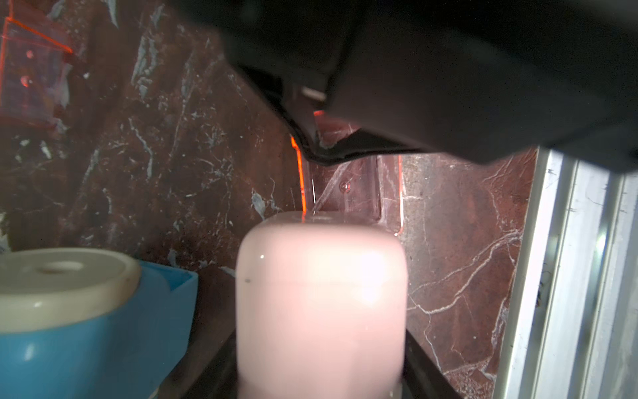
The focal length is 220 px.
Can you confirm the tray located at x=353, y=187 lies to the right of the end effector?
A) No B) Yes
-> B
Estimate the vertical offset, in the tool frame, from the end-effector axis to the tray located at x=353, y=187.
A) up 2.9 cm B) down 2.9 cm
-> A
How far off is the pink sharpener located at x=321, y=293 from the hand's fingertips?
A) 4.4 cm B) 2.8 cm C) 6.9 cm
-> A
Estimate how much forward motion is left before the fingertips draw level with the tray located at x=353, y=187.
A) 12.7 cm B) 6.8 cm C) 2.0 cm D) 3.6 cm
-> B
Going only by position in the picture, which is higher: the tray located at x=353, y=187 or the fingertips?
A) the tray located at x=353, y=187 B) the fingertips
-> A
